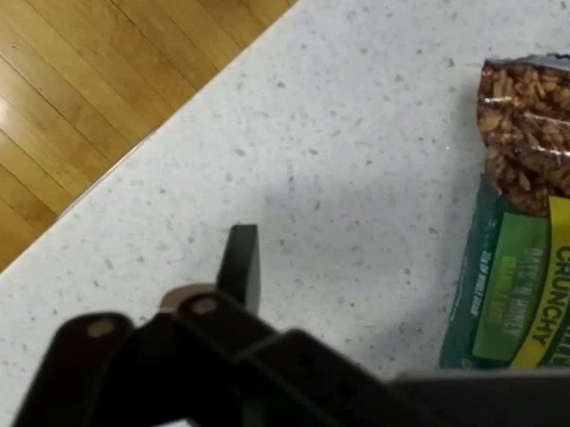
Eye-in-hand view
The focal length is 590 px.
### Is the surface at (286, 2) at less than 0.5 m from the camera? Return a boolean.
false

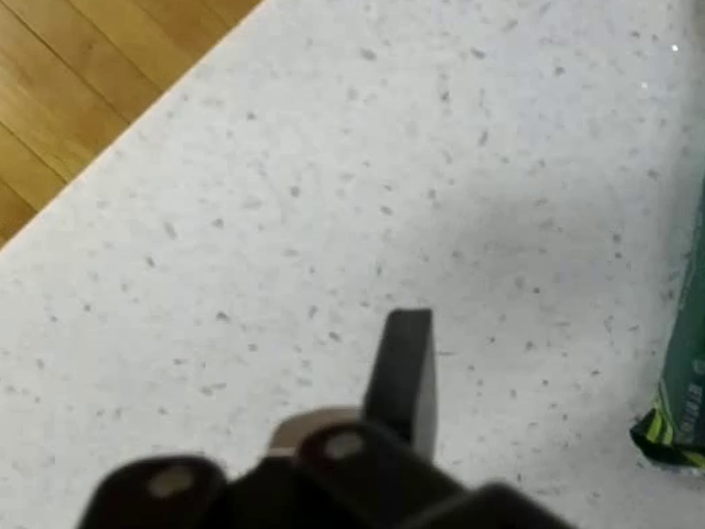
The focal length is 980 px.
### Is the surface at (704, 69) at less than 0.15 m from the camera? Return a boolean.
false

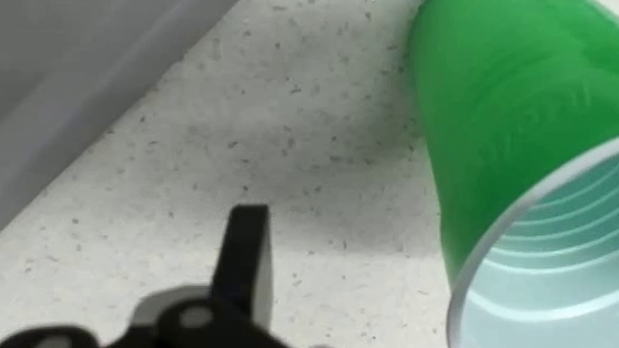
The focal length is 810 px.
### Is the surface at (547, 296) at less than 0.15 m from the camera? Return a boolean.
false

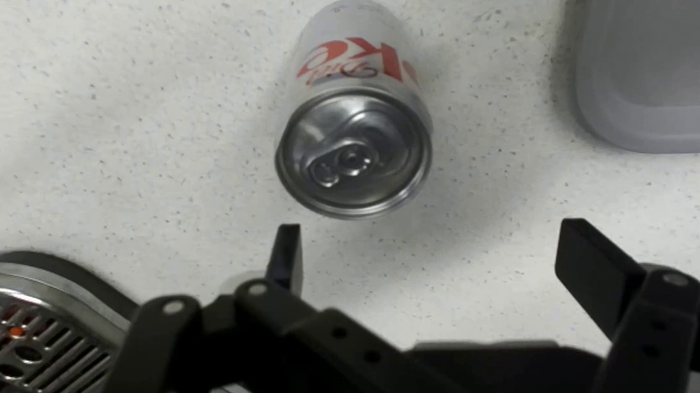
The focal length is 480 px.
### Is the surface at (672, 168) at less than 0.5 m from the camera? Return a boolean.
true

